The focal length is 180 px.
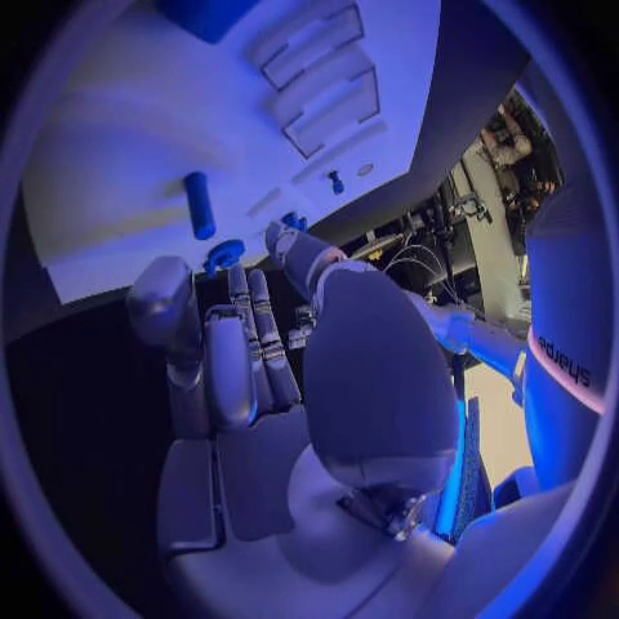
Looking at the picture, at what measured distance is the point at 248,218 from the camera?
20.4 centimetres

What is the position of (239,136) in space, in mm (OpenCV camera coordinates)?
(-47, -97, 94)

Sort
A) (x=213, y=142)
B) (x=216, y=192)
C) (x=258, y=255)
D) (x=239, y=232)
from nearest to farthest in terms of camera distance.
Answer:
(x=213, y=142) < (x=216, y=192) < (x=239, y=232) < (x=258, y=255)

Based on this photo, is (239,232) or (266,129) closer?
(266,129)

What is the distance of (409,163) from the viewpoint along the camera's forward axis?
0.22 meters

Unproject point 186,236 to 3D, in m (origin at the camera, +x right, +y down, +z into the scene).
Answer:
(-0.136, -0.065, 0.163)

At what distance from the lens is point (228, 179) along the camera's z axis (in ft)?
0.42

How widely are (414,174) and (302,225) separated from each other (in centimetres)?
24.9

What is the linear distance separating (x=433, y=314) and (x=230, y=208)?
1.641ft

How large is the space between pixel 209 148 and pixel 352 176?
18.1 cm

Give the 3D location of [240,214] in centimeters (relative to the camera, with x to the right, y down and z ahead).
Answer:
(-7.9, -9.0, 18.8)

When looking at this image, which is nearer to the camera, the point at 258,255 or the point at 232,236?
the point at 232,236

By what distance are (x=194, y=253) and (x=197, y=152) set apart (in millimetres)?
150

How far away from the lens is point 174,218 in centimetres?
12.7

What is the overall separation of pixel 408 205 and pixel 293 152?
516 millimetres

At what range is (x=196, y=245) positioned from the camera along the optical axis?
0.638ft

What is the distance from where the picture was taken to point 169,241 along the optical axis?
0.15 meters

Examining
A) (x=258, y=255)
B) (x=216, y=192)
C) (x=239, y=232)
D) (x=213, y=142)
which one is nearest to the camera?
(x=213, y=142)

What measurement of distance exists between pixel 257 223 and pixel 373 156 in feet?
0.56

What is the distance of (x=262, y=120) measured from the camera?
9.1cm

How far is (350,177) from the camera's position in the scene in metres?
0.20

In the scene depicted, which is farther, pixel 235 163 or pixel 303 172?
pixel 303 172

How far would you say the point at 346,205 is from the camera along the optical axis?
12.01 inches
